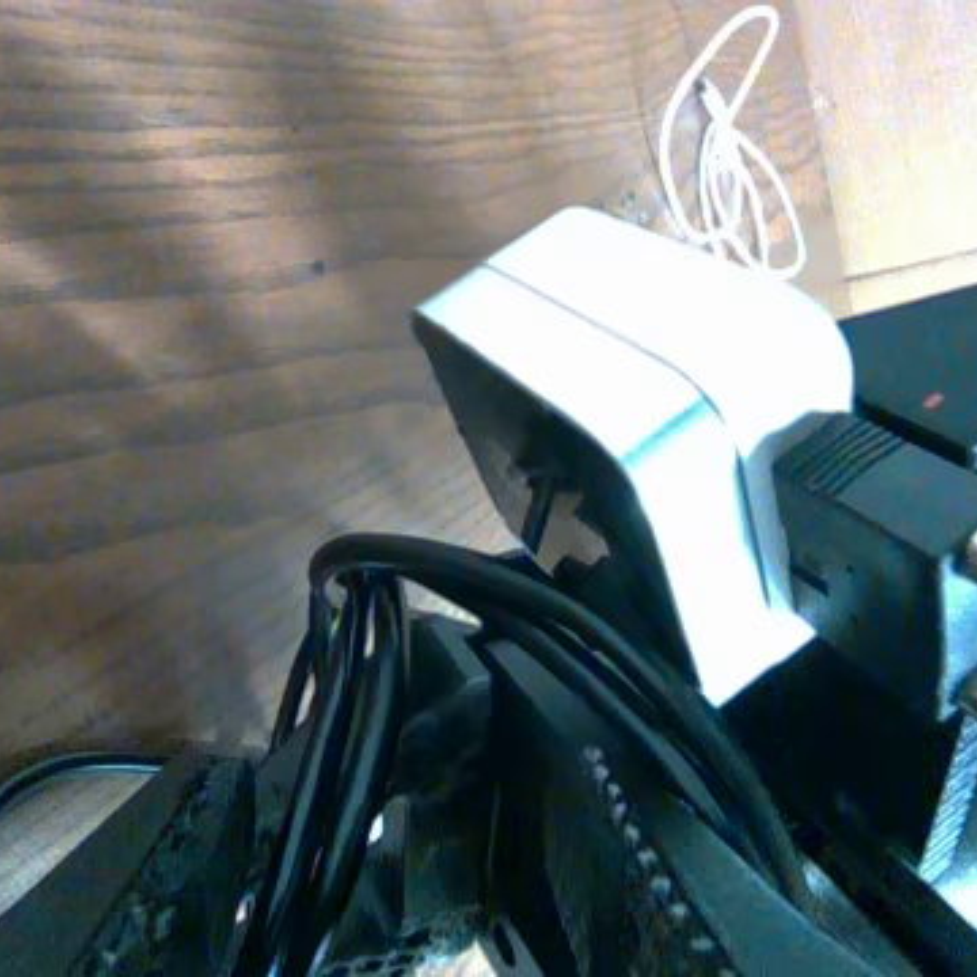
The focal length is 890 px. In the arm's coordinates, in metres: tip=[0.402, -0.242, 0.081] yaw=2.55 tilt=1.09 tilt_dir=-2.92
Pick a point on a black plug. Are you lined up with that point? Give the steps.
Black plug: pixel (891, 530)
Where the gripper would land if it went straight down: (391, 800)
Error right in the picture: about 0.012 m
Error up in the picture: about 0.026 m
Picture right, in the arm's axes = (cos(yaw), sin(yaw)) = (cos(2.55), sin(2.55)) = (-0.830, 0.558)
Picture up, in the arm's axes = (-sin(yaw), cos(yaw)) = (-0.558, -0.830)
Move = error right * picture right + error up * picture up = 0.012 * (-0.830, 0.558) + 0.026 * (-0.558, -0.830) = (-0.024, -0.015) m
Target = tip + move = (0.402, -0.242) + (-0.024, -0.015) = (0.378, -0.257) m
Length of the move = sqrt((-0.024)^2 + (-0.015)^2) = 0.028 m
Lined up (within 0.02 m)? 0.028 >= 0.02, so no
